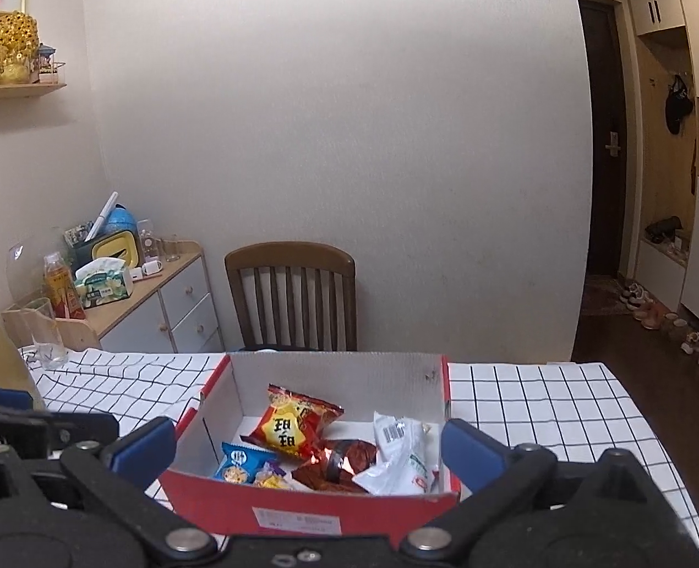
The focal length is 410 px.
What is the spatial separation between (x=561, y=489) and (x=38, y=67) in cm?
132.0

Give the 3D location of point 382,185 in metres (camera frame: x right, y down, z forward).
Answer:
(0.099, -0.293, 1.190)

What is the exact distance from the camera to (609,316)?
2264mm

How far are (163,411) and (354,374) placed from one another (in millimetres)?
312

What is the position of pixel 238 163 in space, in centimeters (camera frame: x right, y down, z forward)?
(-33.6, -38.1, 120.4)

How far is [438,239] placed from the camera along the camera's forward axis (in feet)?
4.04

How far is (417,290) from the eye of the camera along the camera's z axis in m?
1.30

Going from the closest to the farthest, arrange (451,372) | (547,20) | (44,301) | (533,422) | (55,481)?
1. (55,481)
2. (533,422)
3. (451,372)
4. (44,301)
5. (547,20)

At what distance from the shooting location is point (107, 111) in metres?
1.15

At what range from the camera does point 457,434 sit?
11.4 centimetres

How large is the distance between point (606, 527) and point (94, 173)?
1.52 metres

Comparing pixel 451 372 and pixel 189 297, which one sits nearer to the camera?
pixel 451 372

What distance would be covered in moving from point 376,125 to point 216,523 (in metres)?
1.07

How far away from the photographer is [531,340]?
4.344ft

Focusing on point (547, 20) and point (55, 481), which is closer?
point (55, 481)

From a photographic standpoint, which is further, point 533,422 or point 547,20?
point 547,20

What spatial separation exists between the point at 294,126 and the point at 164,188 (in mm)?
484

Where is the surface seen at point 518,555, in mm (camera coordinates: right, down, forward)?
(26, 39, 47)

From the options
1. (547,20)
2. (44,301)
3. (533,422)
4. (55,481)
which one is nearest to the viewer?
(55,481)

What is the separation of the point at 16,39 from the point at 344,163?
1025mm

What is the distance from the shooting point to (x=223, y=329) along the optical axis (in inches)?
55.82

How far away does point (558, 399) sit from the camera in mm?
523

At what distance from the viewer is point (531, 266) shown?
1.23 metres
